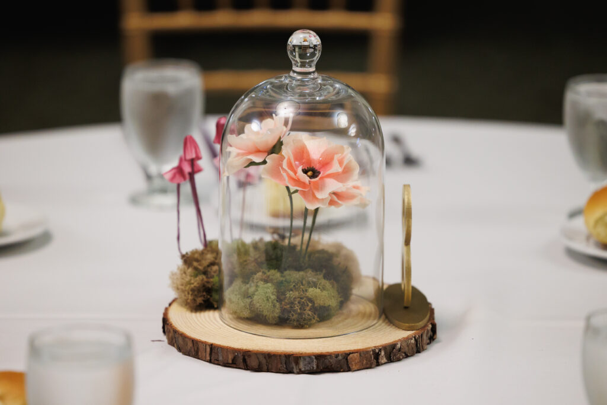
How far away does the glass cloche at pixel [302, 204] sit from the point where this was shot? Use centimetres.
101.1cm, roughly.
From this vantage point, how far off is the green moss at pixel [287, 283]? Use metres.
Estimated at 0.986m.
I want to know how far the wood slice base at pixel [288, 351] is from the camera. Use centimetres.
94.8cm or so.
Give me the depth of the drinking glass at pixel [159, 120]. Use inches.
52.8in.
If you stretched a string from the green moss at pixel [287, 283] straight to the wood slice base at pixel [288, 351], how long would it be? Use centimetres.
Roughly 6.5cm in a straight line.
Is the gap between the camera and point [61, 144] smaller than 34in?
no
